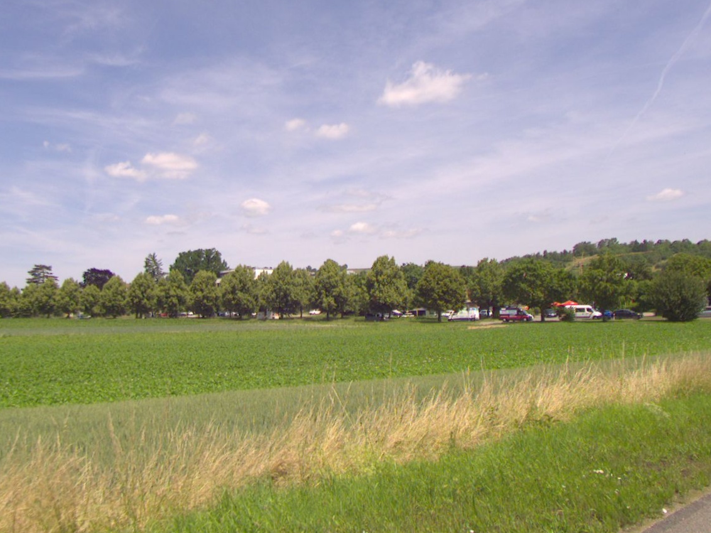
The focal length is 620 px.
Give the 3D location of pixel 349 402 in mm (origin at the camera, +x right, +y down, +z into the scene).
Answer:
(-156, 2860, 13575)

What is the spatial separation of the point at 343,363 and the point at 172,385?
10934 mm

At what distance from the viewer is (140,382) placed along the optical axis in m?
19.8

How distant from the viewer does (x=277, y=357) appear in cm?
3270

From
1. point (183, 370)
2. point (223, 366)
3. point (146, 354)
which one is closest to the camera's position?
point (183, 370)

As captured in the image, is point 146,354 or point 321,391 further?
point 146,354

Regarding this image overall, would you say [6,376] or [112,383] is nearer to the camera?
[112,383]

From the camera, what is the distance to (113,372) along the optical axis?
2407 cm

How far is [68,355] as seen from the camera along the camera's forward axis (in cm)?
3331

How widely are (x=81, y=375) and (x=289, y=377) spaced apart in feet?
27.6

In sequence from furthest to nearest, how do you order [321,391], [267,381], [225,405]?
[267,381] > [321,391] > [225,405]

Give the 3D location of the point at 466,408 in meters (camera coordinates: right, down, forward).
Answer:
(2.28, 2.87, 13.27)

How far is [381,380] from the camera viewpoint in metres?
20.1

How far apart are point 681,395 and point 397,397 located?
6707 millimetres

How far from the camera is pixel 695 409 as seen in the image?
8081 mm

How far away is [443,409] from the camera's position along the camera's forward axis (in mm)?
13168

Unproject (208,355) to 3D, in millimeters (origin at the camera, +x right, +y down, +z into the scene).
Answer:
(-8040, 4694, 33298)

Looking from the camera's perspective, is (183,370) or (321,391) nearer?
(321,391)

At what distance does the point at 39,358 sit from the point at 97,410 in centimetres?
2117

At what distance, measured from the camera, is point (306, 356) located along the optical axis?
112 feet

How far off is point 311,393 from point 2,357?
2364cm

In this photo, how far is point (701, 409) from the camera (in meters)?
7.82

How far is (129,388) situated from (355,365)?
1128cm
